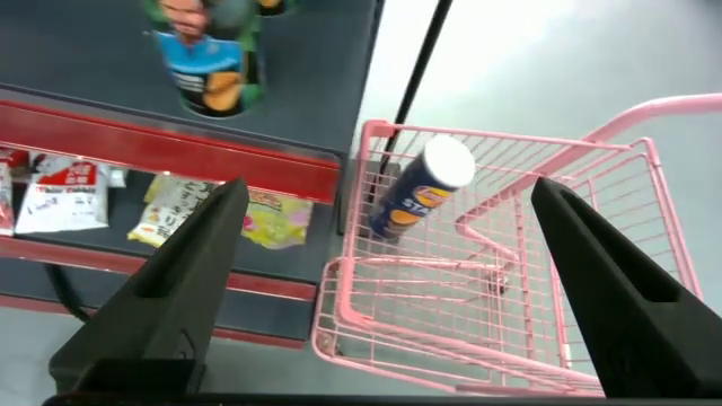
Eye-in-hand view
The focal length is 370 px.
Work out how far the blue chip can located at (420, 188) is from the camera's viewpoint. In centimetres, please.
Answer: 47.8 cm
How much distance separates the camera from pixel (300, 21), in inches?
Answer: 13.4 in
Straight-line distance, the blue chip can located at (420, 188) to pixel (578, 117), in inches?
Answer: 64.3 in
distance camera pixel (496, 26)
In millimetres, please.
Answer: 1887 mm
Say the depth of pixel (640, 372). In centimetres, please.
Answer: 7.7 cm
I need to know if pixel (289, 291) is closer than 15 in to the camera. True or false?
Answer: False
